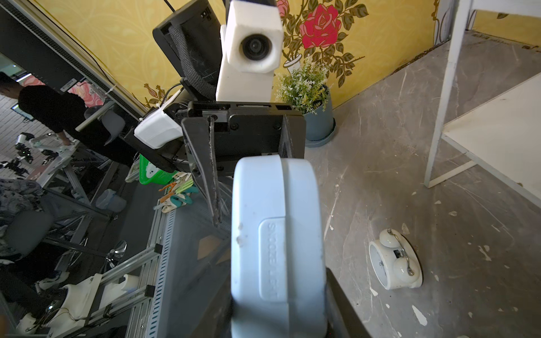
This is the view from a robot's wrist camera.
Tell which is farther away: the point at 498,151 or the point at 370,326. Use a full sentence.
Of the point at 498,151 and the point at 370,326, the one farther from the camera is the point at 370,326.

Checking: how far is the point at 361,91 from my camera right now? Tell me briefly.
The point at 361,91 sits 73.7 centimetres from the camera.

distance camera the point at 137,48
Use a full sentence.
The distance between the lens and the point at 137,48 is 48.6 centimetres.

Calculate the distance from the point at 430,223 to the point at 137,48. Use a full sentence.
The distance from the point at 430,223 to the point at 137,48 is 77.8 centimetres.

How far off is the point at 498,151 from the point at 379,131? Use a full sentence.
The Euclidean distance from the point at 379,131 to the point at 498,151 measures 30.7 centimetres.

